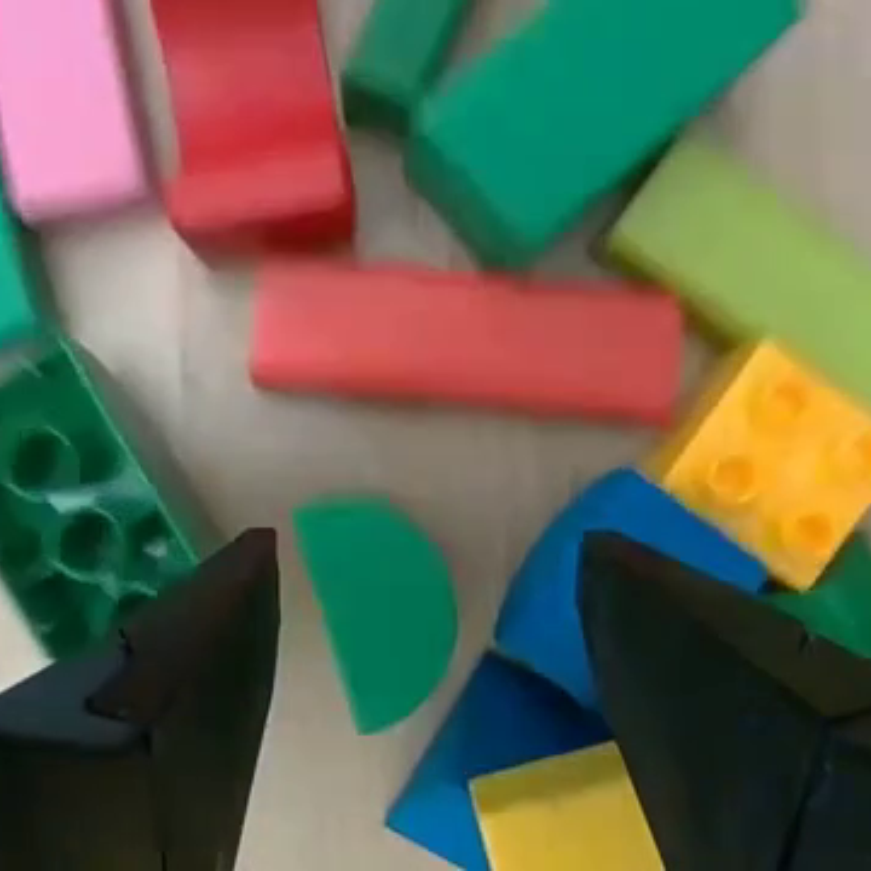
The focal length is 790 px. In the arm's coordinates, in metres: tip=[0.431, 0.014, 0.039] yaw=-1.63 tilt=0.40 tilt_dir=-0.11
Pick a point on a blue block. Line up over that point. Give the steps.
Blue block: at (548, 601)
Going straight down, the gripper lands at: (414, 562)
Gap right in the picture ≈ 0.022 m
Gap up in the picture ≈ -0.006 m
Picture right, in the arm's axes = (cos(yaw), sin(yaw)) = (cos(-1.63), sin(-1.63)) = (-0.059, -0.998)
Picture up, in the arm's axes = (-sin(yaw), cos(yaw)) = (0.998, -0.059)
Move = gap right · picture right + gap up · picture up = 0.022 · (-0.059, -0.998) + (-0.006) · (0.998, -0.059) = (-0.007, -0.022) m
Goal = tip + move = (0.431, 0.014) + (-0.007, -0.022) = (0.424, -0.008) m
Distance to move = √((-0.007)² + (-0.022)²) = 0.023 m
Already lined up (within 0.02 m)? 0.023 ≥ 0.02, so no
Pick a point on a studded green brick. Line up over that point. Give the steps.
Studded green brick: at (64, 494)
Going straight down, the gripper lands at: (414, 562)
Gap right in the picture ≈ -0.059 m
Gap up in the picture ≈ 0.013 m
Picture right, in the arm's axes = (cos(yaw), sin(yaw)) = (cos(-1.63), sin(-1.63)) = (-0.059, -0.998)
Picture up, in the arm's axes = (-sin(yaw), cos(yaw)) = (0.998, -0.059)
Move = gap right · picture right + gap up · picture up = -0.059 · (-0.059, -0.998) + 0.013 · (0.998, -0.059) = (0.016, 0.058) m
Goal = tip + move = (0.431, 0.014) + (0.016, 0.058) = (0.447, 0.072) m
Distance to move = √(0.016² + 0.058²) = 0.060 m
Already lined up (within 0.02 m)? 0.060 ≥ 0.02, so no
